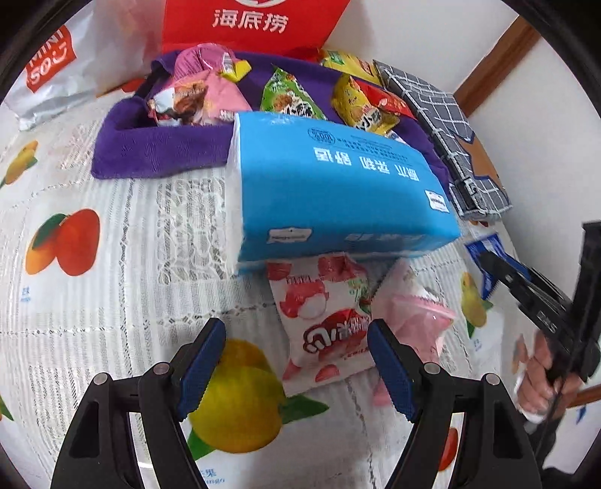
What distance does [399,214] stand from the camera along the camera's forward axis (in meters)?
0.116

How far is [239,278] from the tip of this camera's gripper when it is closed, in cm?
4.2

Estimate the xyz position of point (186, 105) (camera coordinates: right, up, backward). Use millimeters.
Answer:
(-73, 103, -115)

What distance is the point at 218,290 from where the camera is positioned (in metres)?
0.128

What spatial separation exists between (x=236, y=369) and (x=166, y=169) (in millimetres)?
139

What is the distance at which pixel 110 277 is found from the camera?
0.352 feet

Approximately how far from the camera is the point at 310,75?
253 millimetres

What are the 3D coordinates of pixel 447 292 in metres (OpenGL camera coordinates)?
(0.146, -0.030, -0.188)

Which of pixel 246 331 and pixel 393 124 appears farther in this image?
pixel 393 124

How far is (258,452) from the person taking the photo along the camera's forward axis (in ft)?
0.303

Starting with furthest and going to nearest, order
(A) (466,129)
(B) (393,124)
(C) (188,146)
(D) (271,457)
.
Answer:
(A) (466,129) → (B) (393,124) → (C) (188,146) → (D) (271,457)

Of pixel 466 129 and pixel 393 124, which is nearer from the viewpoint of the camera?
pixel 393 124

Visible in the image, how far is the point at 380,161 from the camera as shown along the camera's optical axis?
126mm

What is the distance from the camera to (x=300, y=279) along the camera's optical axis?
0.116 metres

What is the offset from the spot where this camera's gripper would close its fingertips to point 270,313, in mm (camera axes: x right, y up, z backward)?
(-15, 5, -2)

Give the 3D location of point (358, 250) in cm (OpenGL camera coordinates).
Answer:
(3.6, 0.7, -13.1)

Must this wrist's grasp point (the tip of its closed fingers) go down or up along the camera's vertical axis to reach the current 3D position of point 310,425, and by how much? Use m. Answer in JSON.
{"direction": "down", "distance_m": 0.060}

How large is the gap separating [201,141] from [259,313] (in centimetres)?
11.9

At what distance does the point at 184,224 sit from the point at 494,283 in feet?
0.896

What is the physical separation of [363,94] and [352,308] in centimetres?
22.0

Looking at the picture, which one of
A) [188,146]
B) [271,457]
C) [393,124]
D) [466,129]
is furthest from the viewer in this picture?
[466,129]

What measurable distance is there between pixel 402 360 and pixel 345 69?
1.309 feet

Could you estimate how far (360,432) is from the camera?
11.3cm

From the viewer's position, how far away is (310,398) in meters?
0.117

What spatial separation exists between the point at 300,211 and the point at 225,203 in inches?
2.84

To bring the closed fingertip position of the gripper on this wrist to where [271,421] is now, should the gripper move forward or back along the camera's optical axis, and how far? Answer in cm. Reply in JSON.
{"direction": "back", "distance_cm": 2.6}
